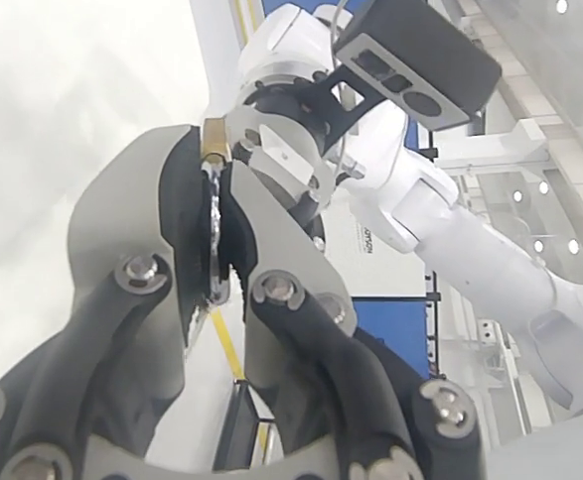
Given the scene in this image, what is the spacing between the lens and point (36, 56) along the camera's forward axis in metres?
0.33

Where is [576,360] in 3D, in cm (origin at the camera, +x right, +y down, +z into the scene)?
(31.5, 13.3, 58.6)

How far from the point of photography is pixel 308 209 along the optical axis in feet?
0.80

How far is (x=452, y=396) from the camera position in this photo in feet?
0.27

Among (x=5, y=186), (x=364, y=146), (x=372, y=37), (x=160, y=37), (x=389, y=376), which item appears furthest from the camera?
(x=160, y=37)

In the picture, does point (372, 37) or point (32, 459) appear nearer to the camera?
point (32, 459)

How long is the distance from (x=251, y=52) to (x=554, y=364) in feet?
1.66

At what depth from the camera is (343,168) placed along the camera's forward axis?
0.34 meters

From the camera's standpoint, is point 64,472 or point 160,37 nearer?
point 64,472

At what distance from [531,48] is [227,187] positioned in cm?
737.6

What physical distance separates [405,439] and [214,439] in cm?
256.1

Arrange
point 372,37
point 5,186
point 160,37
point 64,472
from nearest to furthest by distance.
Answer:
1. point 64,472
2. point 372,37
3. point 5,186
4. point 160,37

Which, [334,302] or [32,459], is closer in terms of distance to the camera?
[32,459]

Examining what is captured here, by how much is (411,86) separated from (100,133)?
0.32 metres

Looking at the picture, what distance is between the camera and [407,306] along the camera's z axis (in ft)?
14.97

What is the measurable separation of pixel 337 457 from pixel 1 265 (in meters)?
0.31

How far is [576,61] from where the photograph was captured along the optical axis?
5.78 m

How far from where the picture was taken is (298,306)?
0.09 meters

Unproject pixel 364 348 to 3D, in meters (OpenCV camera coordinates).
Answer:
(0.012, 0.018, 0.086)

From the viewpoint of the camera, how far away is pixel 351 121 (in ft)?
0.95

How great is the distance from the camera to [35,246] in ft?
1.12

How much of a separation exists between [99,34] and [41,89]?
11.3 centimetres

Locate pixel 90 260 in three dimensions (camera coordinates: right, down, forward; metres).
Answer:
(-0.041, 0.005, 0.095)
